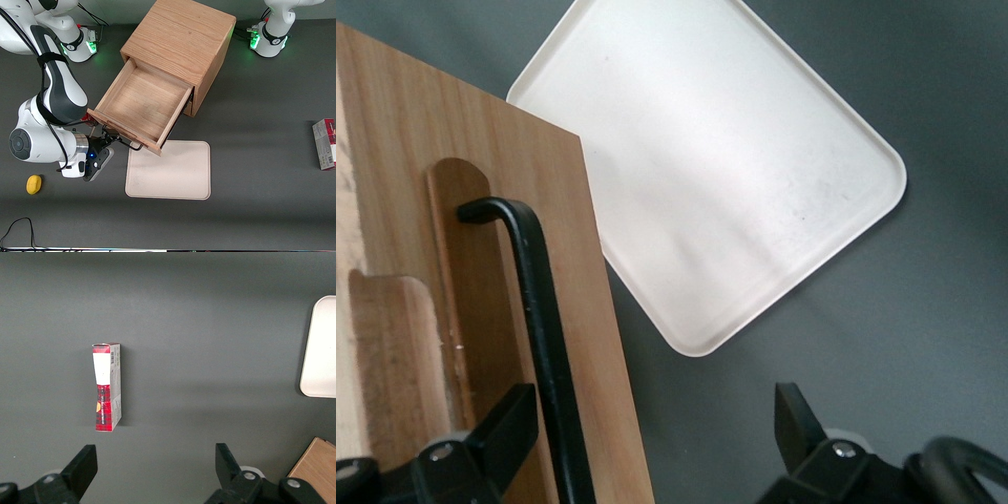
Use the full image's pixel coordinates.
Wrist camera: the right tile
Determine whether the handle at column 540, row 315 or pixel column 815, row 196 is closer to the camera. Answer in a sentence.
Comparing the handle at column 540, row 315 with pixel column 815, row 196, the nearer to the camera is the handle at column 540, row 315.
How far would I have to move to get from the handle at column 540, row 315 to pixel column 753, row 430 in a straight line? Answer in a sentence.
From the handle at column 540, row 315 to pixel column 753, row 430 it is 32 cm.
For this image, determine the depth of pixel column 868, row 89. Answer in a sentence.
Measured from the camera, pixel column 868, row 89 is 34 cm away.
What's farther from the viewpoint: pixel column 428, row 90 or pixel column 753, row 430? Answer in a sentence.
Out of pixel column 428, row 90 and pixel column 753, row 430, the one further from the camera is pixel column 753, row 430.
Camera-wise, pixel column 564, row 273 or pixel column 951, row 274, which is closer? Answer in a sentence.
Between pixel column 951, row 274 and pixel column 564, row 273, the nearer to the camera turns out to be pixel column 564, row 273.
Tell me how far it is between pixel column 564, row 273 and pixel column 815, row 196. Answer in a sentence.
Pixel column 564, row 273 and pixel column 815, row 196 are 24 cm apart.
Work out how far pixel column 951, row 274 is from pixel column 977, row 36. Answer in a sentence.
The segment joining pixel column 951, row 274 and pixel column 977, row 36 has a length of 19 cm.
